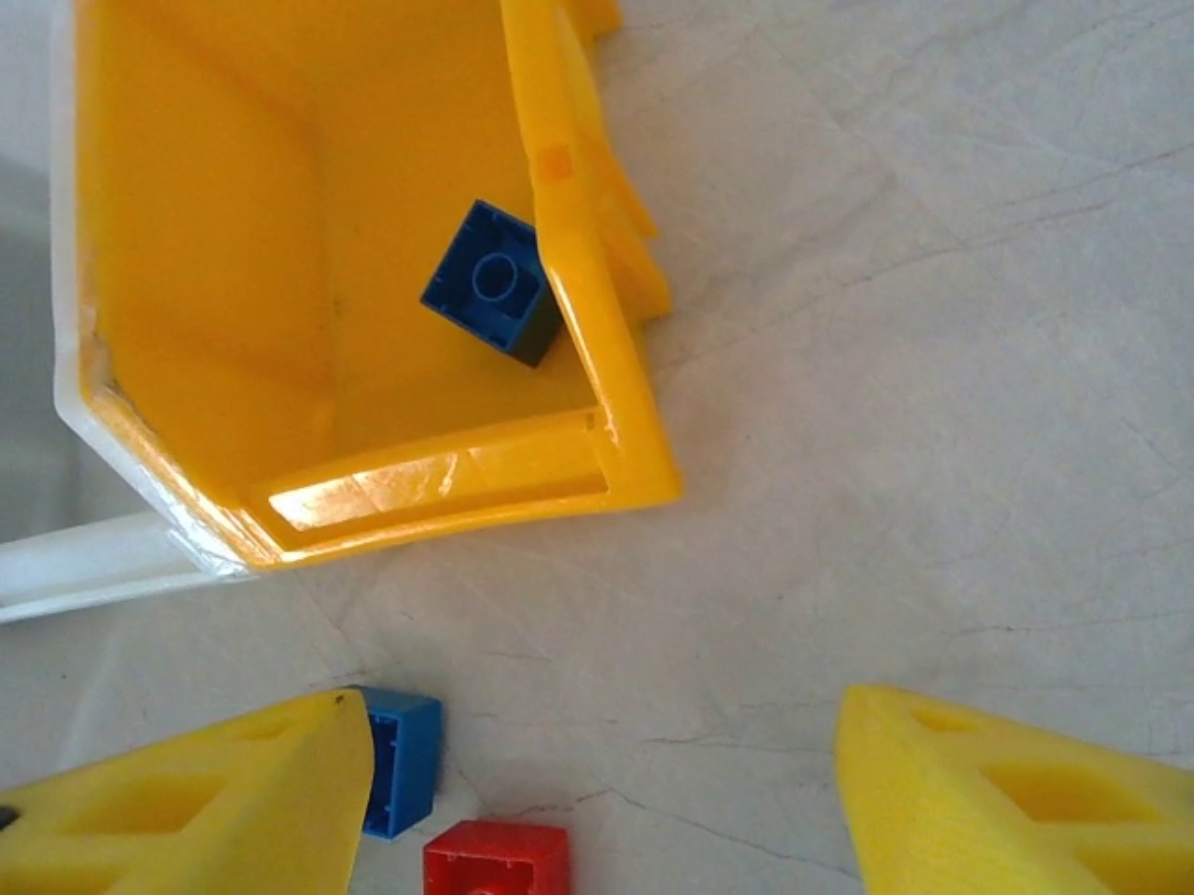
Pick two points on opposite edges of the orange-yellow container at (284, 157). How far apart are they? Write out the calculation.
Physical span ~ 13.9 cm
Edges: (59, 285), (663, 279)
Span in the image = sqrt((663 - 59)**2 + (285 - 279)**2) = 604 px
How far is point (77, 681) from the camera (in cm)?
26.1
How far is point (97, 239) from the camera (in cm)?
16.6
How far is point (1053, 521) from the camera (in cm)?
16.2
